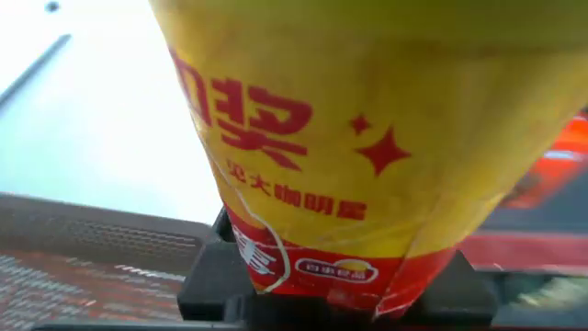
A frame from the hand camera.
Identify whichever of pixel (552, 210) and pixel (36, 288) lies farther from the camera.
When pixel (552, 210) and pixel (36, 288) are compared by camera distance, the farther is pixel (36, 288).
Estimate the real-world distance between pixel (552, 210) and pixel (121, 244).
The Euclidean distance from pixel (552, 210) to pixel (121, 244) measures 51.5 centimeters.
How far into the scene is pixel (525, 246), counting from the camera?
Along the camera's viewing axis, pixel (525, 246) is 31.4 centimeters out.
Depth to pixel (161, 222), please.
In camera coordinates, pixel (161, 222) has a depth of 37.1 centimeters.
Pixel (25, 307) from pixel (36, 288), distance?
The estimated distance from pixel (36, 288) to pixel (25, 307) is 2.4 centimeters.
Camera distance of pixel (121, 244)?
Looking through the camera, pixel (121, 244) is about 39.9 centimeters away.
How far back from the lens is pixel (112, 223)?
The depth at pixel (112, 223) is 38.0 centimeters.
distance from pixel (161, 222) to pixel (112, 223)?
Taking depth into account, pixel (161, 222) and pixel (112, 223) are 6.6 centimeters apart.
